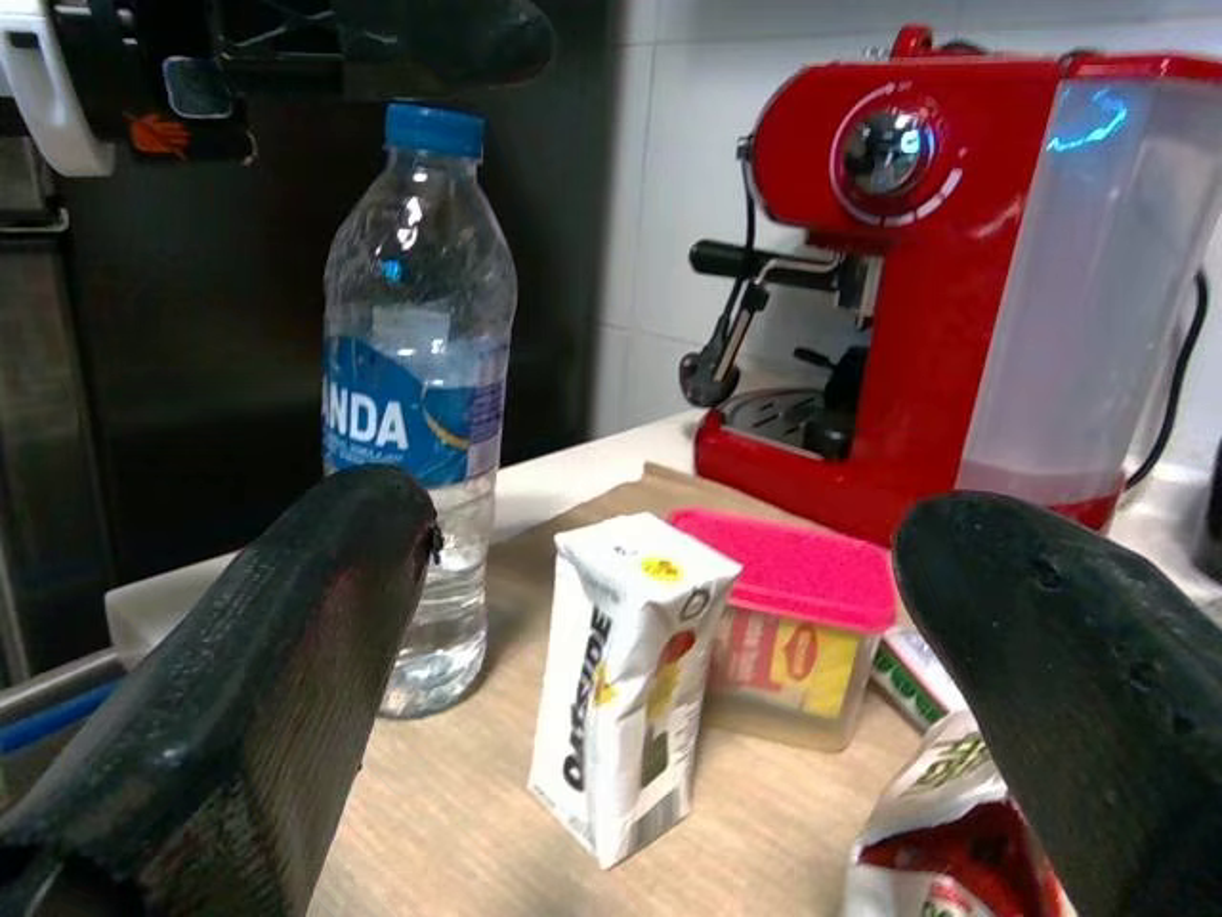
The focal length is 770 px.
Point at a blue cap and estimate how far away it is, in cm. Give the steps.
Position in the image: (443, 132)
Edges: (386, 123), (482, 137)
Size in the image = √((482 − 386)² + (137 − 123)²) = 97 px
True size ≈ 2.9 cm
Distance from the camera = focal length × true size / size in the image = 770 × 2.9 / 97 = 23.0 cm
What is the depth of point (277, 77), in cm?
19.4
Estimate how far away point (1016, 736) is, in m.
0.08
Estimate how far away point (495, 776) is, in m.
0.26
